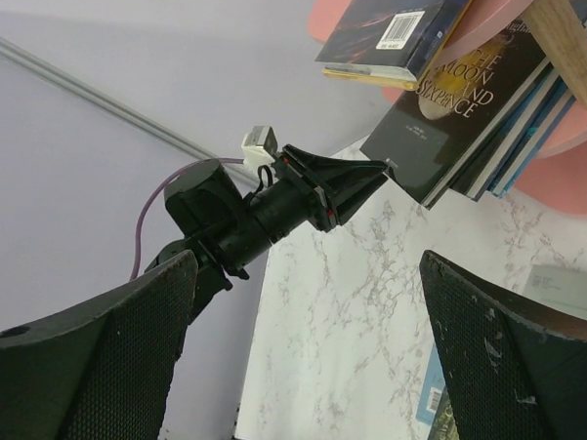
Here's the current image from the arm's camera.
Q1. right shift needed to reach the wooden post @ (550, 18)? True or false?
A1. true

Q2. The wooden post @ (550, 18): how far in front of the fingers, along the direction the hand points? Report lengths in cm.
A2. 20.9

